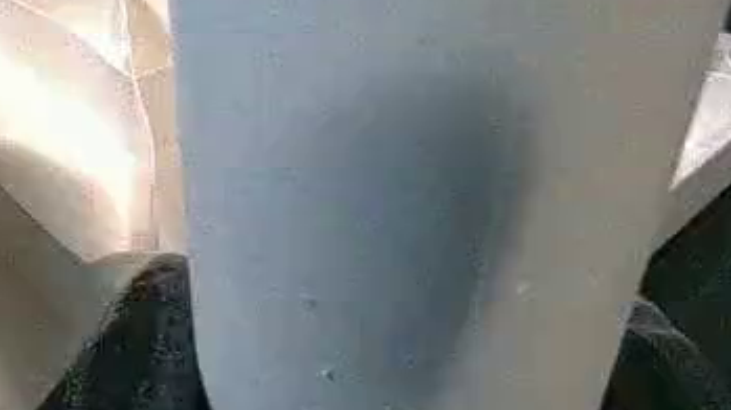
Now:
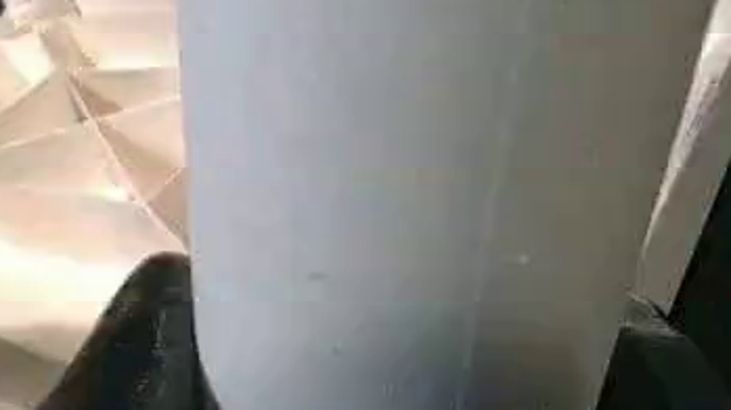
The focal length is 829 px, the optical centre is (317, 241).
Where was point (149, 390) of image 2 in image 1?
on the gripper
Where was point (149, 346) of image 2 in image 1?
on the gripper
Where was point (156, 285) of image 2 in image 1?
on the gripper
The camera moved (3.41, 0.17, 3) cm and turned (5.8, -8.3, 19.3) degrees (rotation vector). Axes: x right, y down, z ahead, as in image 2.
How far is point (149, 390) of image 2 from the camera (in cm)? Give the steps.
Match in image 1: it moves with the camera, so can't triangulate
Depth ≈ 7.5 cm
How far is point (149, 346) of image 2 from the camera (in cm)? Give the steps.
Match in image 1: it moves with the camera, so can't triangulate
Depth ≈ 8.0 cm
